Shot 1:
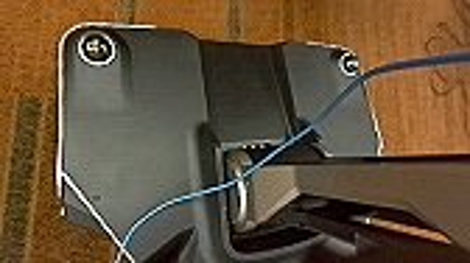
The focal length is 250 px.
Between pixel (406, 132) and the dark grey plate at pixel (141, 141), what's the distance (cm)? 110.0 cm
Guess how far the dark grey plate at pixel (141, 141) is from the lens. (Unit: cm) 41.6 cm
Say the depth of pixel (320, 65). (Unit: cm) 57.8 cm
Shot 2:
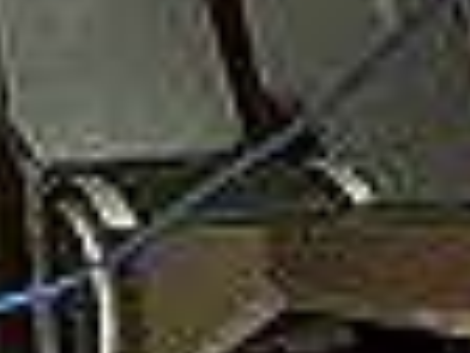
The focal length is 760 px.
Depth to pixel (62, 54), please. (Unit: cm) 50.1 cm
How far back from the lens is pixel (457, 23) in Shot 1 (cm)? 127.0 cm
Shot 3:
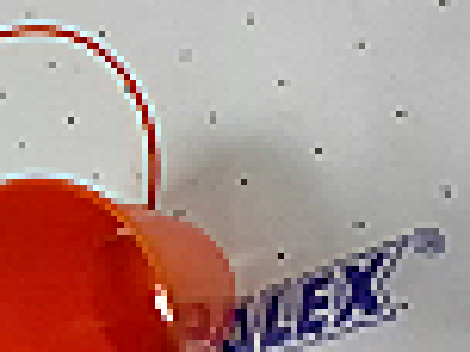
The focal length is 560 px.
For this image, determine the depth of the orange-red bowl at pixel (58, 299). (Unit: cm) 17.8 cm
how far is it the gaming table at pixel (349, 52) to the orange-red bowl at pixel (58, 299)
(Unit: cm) 12.2 cm
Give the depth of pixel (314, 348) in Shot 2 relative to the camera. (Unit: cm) 36.1 cm
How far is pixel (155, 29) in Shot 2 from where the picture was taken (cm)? 54.9 cm
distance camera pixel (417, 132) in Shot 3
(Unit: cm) 17.7 cm
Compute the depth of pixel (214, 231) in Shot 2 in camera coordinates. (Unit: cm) 32.8 cm
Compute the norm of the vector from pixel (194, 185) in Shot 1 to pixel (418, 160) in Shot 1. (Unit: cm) 31.6 cm
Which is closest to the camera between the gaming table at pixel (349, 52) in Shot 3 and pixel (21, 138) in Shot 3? The gaming table at pixel (349, 52) in Shot 3
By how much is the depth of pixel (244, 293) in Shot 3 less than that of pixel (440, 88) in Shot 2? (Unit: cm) 47.7 cm
